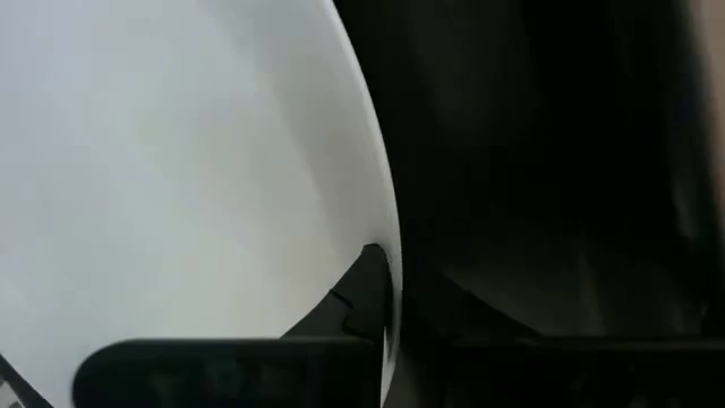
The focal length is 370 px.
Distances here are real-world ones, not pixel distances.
The distance from the spot at pixel (x=470, y=84) to the spot at pixel (x=485, y=252) is 1.9 inches.
Of the spot at pixel (x=470, y=84) and the spot at pixel (x=31, y=313), the one nearer the lens is the spot at pixel (x=470, y=84).
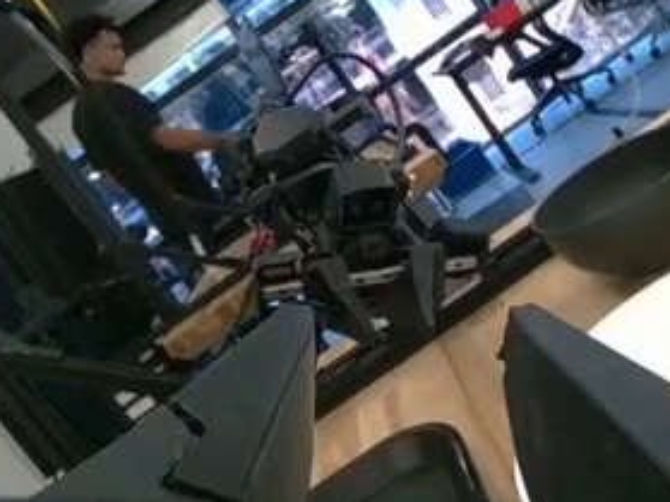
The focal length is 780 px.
The distance from the spot at pixel (x=337, y=450) to the spot at pixel (x=517, y=419) is 24.4 inches.
Of the spot at pixel (x=534, y=111) and the spot at pixel (x=517, y=419), the one nearer the lens is the spot at pixel (x=517, y=419).
